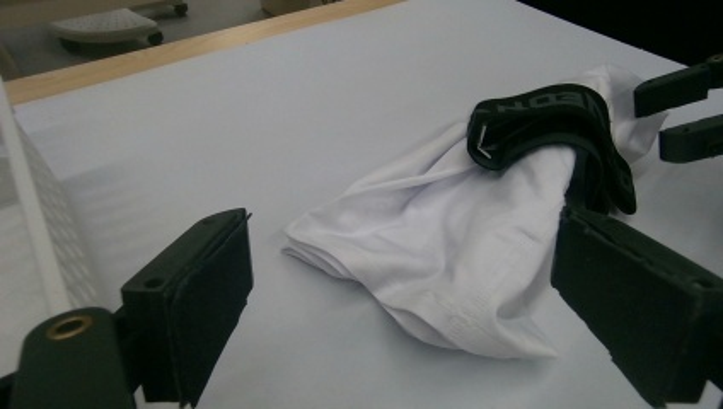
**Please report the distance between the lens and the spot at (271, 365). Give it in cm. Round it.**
19cm.

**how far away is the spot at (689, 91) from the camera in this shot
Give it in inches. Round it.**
10in.

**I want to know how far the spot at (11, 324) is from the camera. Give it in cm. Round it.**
19cm.

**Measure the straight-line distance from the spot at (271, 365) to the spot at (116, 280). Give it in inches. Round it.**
4in.

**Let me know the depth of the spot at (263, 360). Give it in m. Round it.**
0.19m.

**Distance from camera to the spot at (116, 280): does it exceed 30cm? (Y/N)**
N.

